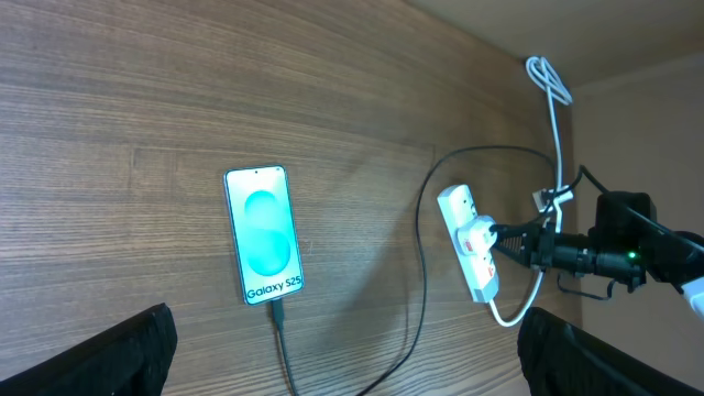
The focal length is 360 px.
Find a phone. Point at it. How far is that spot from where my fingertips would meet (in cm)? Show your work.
Where the fingertips would meet: pixel (349, 325), depth ~ 9.5 cm
Phone: pixel (267, 252), depth ~ 38.6 cm
Forward = object depth - fingertip depth = 38.6 - 9.5 = 29.1 cm
Right of the fingertips ~ -9.1 cm
Down from the fingertips ~ 2.4 cm
Straight-line distance = sqrt(forward**2 + right**2 + down**2) = sqrt(29.1**2 + (-9.1)**2 + 2.4**2) = 30.6 cm
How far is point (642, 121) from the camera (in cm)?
77.1
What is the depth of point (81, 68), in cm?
30.5
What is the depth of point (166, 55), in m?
0.346
